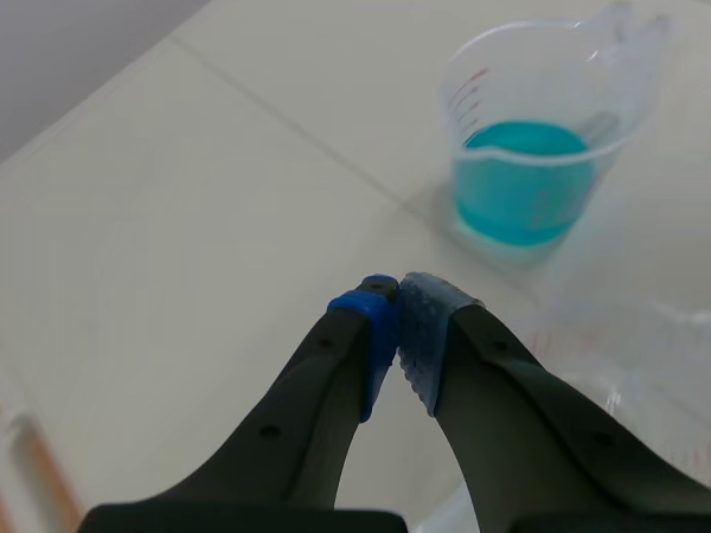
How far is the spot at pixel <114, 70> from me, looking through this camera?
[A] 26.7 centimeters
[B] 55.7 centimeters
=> [B]
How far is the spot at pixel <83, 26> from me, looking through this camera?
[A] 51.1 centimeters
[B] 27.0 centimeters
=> [A]
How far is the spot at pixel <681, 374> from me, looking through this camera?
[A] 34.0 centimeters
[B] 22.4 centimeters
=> [B]
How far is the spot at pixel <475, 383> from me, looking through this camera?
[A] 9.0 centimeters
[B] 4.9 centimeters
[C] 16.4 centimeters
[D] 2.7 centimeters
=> [A]
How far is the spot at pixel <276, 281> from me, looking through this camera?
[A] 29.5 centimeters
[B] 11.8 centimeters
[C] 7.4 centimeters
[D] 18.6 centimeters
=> [A]
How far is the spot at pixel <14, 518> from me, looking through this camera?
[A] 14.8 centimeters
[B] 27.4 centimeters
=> [B]
